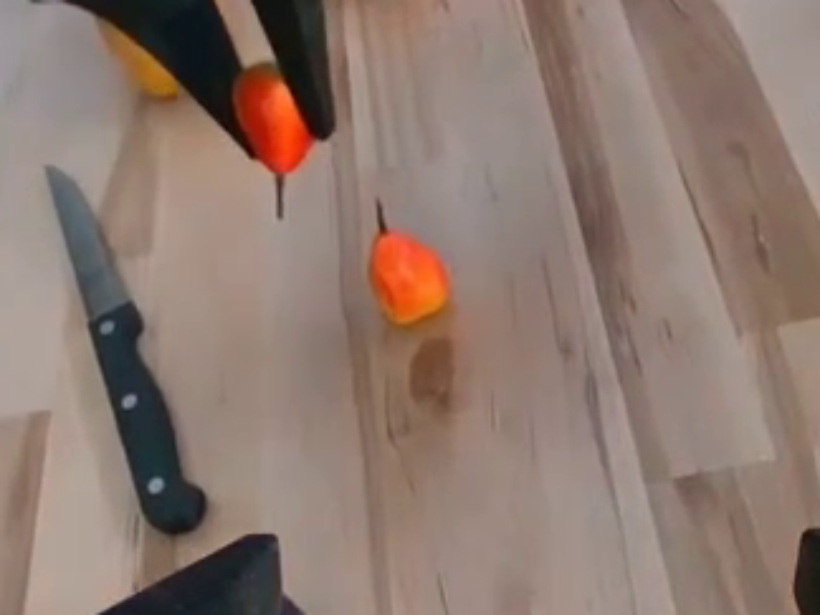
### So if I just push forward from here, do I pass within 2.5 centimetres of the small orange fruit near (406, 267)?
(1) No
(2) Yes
(1) No

